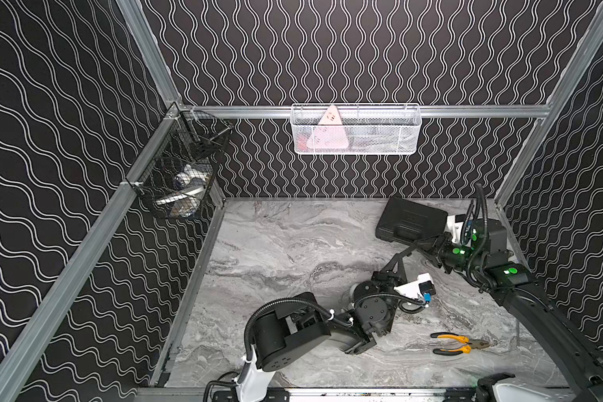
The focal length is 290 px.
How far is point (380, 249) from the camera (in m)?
1.081
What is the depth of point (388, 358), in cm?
83.8
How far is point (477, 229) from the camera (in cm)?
60.7
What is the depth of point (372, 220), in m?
1.168
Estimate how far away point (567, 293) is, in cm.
87.6
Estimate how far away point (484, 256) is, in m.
0.594
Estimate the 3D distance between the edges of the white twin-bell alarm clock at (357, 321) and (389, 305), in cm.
7.7
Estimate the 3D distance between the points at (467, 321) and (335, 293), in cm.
41.9
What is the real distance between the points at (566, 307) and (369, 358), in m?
0.613
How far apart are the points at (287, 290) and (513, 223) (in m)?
0.925
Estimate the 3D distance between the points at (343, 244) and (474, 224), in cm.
55.3
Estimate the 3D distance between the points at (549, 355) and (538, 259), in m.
0.647
